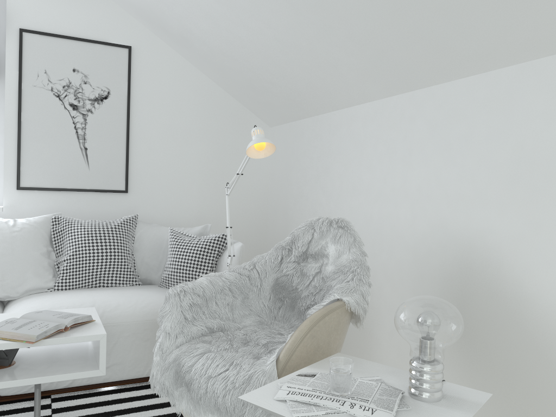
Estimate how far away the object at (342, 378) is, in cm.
130.9
